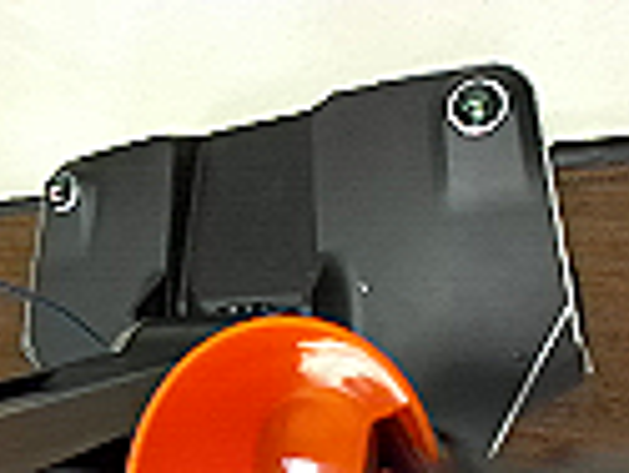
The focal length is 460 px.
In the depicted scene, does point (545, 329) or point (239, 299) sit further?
point (239, 299)

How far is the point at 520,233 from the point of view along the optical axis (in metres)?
0.392

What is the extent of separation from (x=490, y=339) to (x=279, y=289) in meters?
0.230

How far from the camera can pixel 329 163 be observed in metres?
0.482

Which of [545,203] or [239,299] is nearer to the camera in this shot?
[545,203]

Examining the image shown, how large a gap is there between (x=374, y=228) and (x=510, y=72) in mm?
196

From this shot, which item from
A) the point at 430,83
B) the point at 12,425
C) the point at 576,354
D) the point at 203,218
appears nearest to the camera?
the point at 12,425

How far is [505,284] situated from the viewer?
38.9 centimetres

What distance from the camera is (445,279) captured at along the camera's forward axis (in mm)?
410

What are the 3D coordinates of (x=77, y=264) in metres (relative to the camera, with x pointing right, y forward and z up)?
(-0.311, 0.614, -0.037)

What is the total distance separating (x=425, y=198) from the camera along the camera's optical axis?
434 millimetres

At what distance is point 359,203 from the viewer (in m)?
0.459

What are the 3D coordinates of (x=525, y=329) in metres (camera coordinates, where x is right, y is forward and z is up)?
(0.177, 0.372, -0.078)

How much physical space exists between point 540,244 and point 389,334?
0.155 m

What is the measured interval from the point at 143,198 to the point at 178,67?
41.4 cm

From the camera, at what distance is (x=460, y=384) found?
1.252 feet

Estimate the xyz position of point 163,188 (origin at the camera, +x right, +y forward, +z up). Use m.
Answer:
(-0.187, 0.575, 0.059)

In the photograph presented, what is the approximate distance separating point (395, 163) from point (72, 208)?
1.467ft

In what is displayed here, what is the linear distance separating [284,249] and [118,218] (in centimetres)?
23.5

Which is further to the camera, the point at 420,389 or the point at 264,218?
the point at 264,218

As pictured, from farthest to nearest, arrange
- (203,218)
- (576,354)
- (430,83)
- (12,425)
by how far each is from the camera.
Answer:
(203,218), (430,83), (576,354), (12,425)

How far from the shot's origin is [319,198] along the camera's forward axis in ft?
1.569

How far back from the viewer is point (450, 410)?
380mm
